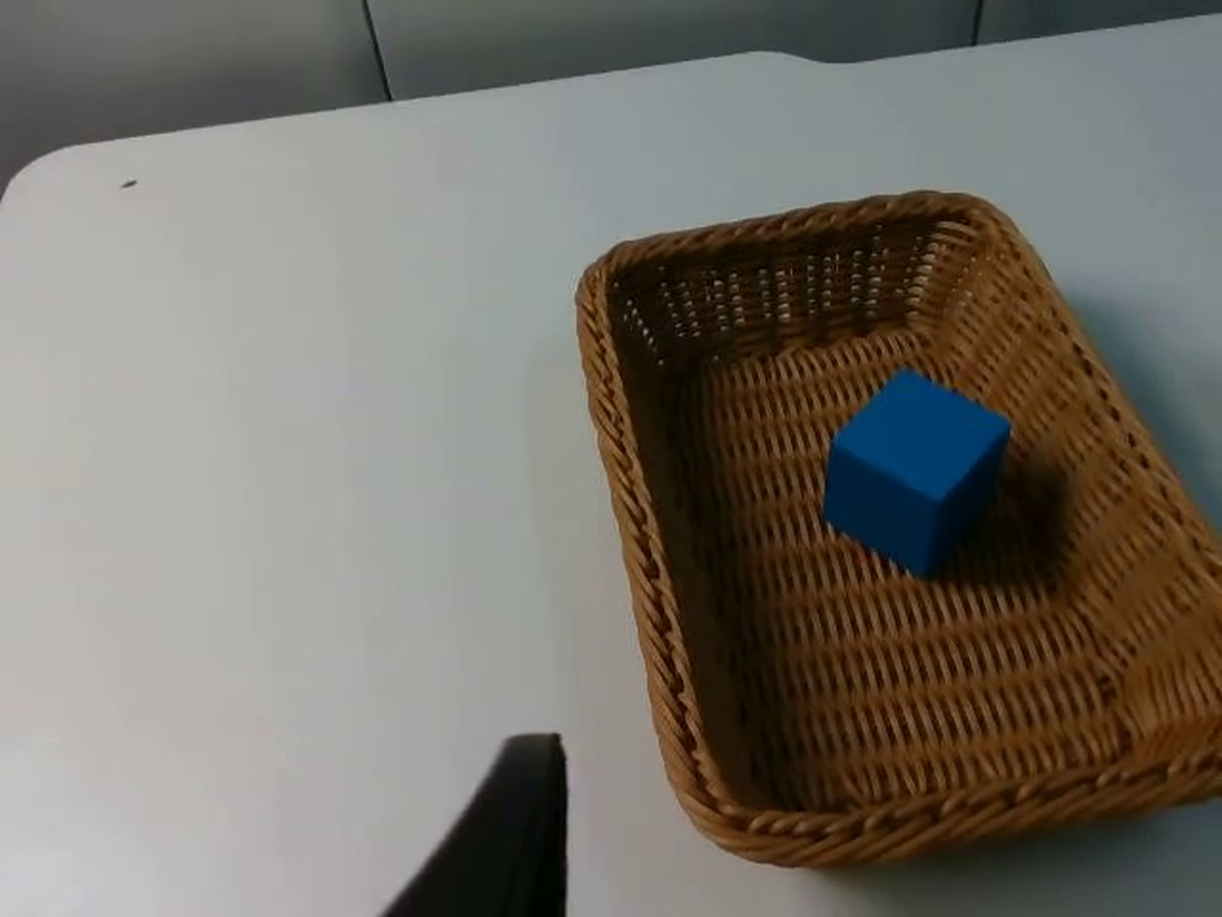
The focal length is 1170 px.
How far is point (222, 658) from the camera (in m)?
0.485
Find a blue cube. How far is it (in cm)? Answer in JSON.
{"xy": [919, 470], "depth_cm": 43.5}
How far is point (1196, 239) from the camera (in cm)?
60.5
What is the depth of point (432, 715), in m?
0.458
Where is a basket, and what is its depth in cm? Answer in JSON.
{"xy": [621, 459], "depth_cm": 45.2}
